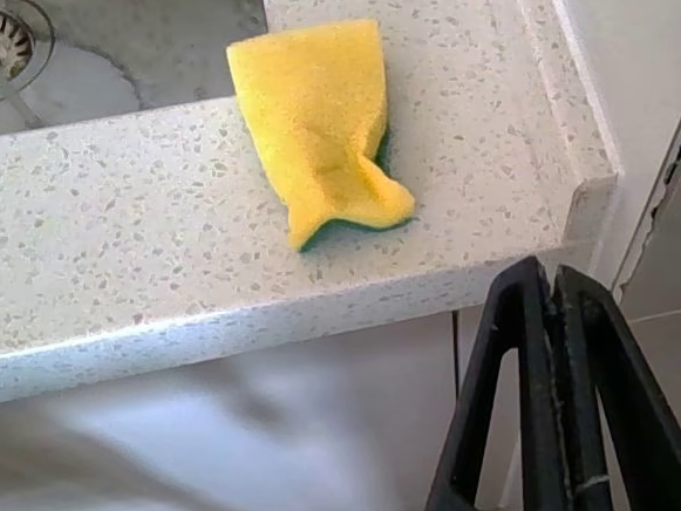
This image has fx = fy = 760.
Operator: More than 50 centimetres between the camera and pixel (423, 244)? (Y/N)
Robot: N
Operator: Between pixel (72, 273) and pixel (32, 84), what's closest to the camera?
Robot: Pixel (72, 273)
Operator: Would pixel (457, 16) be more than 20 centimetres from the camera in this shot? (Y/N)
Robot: Y
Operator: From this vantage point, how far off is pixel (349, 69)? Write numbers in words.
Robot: Twenty-nine centimetres
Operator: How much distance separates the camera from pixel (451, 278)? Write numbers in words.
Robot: Twenty-seven centimetres
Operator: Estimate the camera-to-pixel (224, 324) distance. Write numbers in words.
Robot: Twenty-seven centimetres
